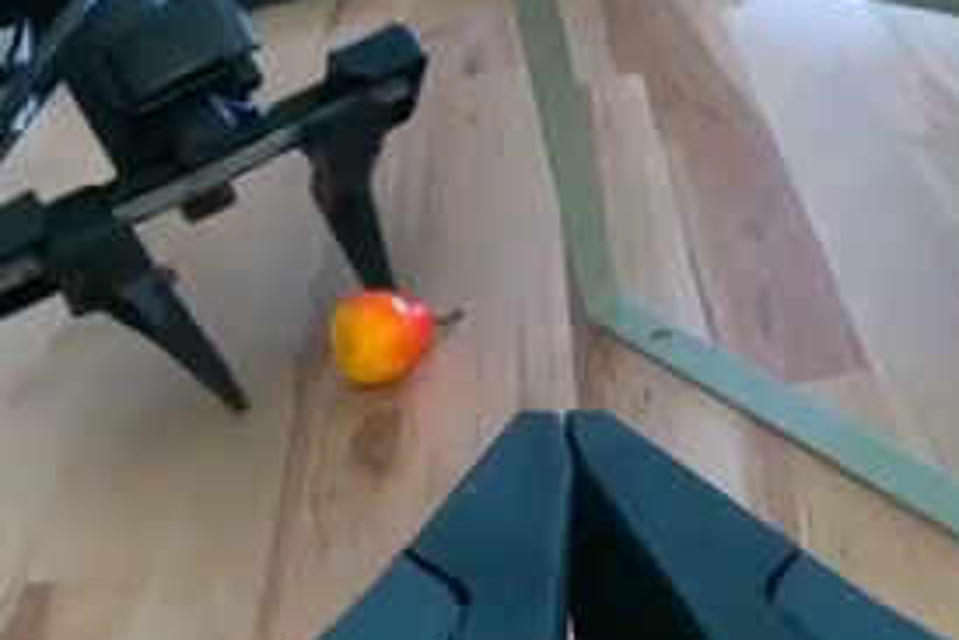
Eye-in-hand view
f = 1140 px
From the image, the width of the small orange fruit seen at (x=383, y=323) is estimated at 3.4 cm.
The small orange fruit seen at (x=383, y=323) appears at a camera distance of 38.0 cm.
